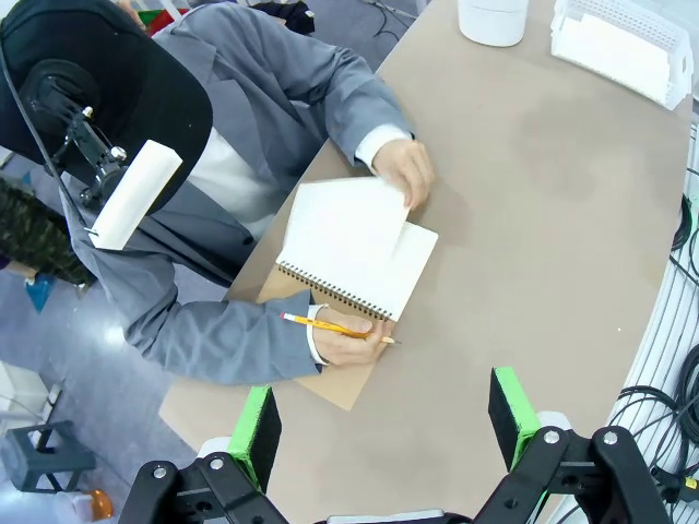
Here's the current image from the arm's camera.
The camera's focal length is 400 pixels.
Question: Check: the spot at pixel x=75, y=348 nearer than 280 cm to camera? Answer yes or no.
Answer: Yes.

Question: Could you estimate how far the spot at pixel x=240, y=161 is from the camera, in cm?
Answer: About 59.1 cm.

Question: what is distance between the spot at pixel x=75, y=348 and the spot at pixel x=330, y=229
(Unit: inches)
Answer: About 75.6 in.

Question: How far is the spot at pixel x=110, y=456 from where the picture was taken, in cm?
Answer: About 153.8 cm.

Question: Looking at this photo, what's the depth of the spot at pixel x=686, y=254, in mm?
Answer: About 574 mm.

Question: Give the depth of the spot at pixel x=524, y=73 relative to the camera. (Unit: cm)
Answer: About 60.4 cm.

